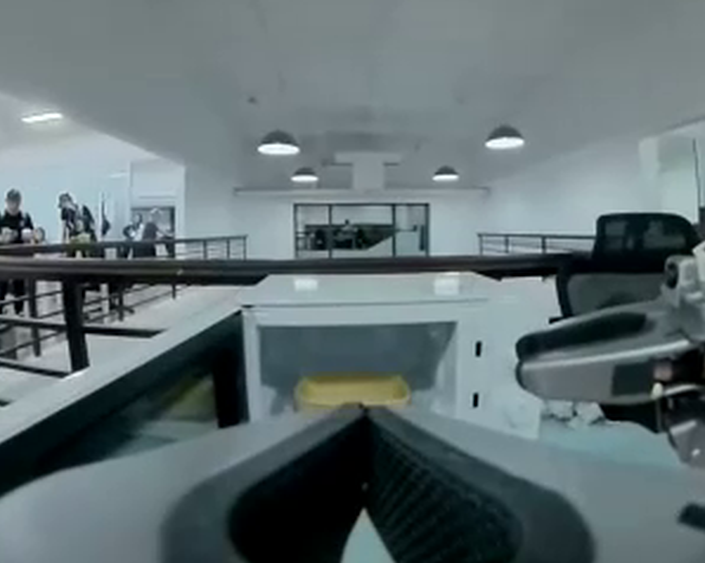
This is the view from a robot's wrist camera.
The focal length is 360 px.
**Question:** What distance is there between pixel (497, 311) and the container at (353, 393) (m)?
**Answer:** 0.27 metres

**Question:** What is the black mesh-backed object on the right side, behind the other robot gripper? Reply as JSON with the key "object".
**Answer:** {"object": "office chair"}

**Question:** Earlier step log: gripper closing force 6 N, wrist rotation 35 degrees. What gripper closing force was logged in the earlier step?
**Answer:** 6 N

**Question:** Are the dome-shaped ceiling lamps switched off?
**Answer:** No, the dome-shaped ceiling lamps are lit.

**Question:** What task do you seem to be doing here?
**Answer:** Putting in or taking out microwave food

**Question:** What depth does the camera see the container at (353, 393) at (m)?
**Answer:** 0.59 metres

